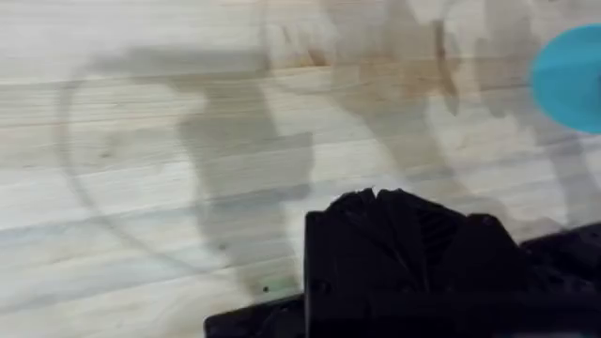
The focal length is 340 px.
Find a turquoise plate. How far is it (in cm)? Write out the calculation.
Pixel: (573, 76)
Endpoints: (565, 31), (565, 125)
Size in the image = 125 − 31 = 94 px
Actual size ≈ 10.1 cm
Depth = focal length × actual size ÷ size in the image = 340 × 10.1 ÷ 94 = 36.5 cm
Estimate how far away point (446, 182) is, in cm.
48.6
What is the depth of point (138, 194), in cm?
37.1
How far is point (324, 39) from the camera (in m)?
0.393
